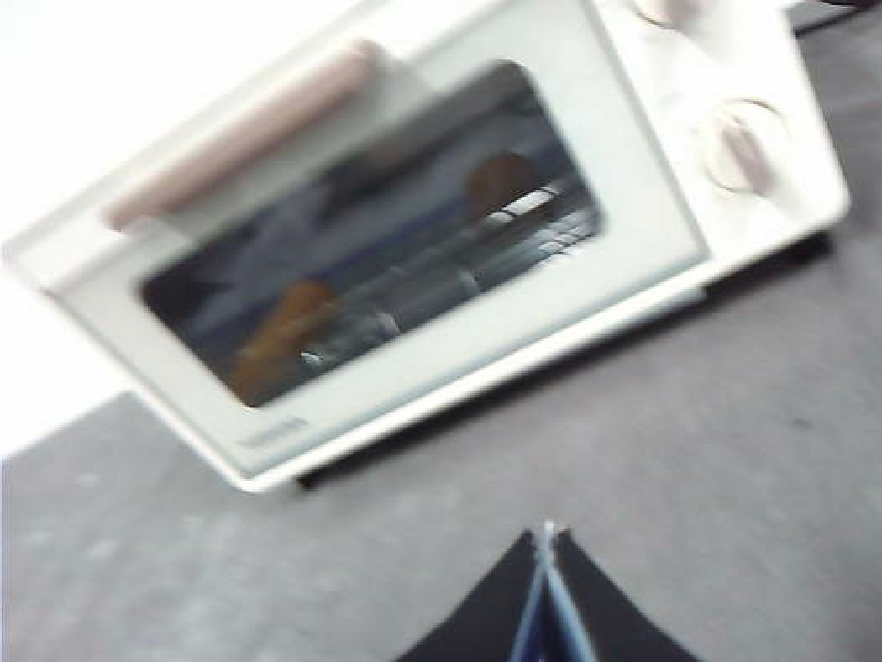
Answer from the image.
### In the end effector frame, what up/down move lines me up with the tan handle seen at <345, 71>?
up by 84 mm

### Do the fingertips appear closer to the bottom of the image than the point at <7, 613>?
no

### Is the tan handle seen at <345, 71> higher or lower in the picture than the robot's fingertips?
higher

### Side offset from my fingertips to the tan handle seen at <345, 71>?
left by 76 mm

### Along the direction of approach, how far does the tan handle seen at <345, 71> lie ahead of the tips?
194 mm

